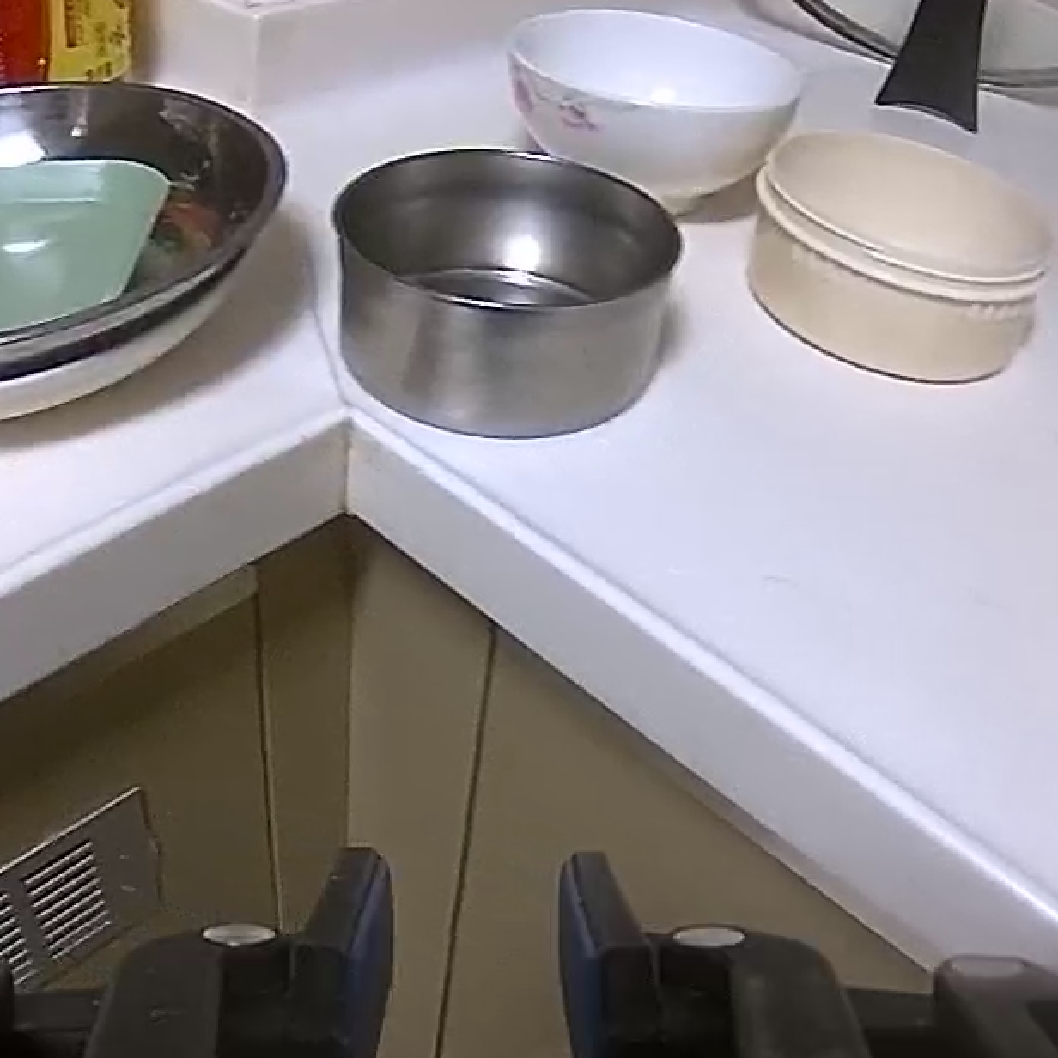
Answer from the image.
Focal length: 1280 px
Prompt: Would turning the camera left reduce the error in centring the steel dish at (243,158)?
Response: yes

Prompt: Suppose a toy car drives from the steel dish at (243,158) straight to the photo's right side. Does it have to cross the middle of the photo?
Response: yes

